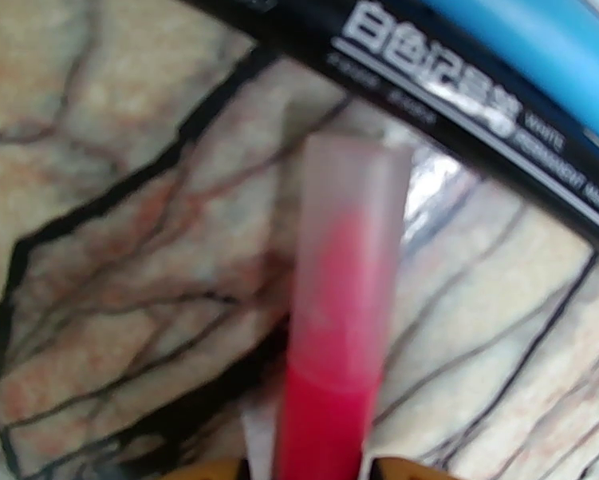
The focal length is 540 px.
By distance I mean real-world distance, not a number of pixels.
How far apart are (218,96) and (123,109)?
14 millimetres

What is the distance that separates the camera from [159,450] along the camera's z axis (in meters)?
0.092

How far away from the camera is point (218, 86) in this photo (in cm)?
7.2

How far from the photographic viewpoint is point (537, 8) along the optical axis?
0.202 feet

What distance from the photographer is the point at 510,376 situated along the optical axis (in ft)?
0.332

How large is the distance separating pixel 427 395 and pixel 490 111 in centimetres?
5.7

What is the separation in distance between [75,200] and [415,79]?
0.051 m

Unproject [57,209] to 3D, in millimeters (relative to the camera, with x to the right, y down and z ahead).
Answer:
(-36, -4, 74)

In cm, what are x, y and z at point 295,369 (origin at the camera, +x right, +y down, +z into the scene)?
(-0.1, 2.0, 8.1)

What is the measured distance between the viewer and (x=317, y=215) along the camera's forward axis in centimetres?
7.3

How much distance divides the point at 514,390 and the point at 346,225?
0.061 metres

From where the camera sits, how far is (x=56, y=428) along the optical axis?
8.7 centimetres

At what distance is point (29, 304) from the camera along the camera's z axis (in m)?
0.078

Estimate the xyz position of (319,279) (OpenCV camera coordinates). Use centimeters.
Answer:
(0.3, 0.5, 7.5)

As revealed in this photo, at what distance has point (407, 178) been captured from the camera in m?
0.073

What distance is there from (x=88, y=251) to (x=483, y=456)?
0.306 feet

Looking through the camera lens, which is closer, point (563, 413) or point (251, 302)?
point (251, 302)

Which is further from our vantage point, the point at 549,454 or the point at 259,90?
the point at 549,454

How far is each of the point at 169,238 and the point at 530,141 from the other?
0.054m

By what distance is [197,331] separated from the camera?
0.278 ft
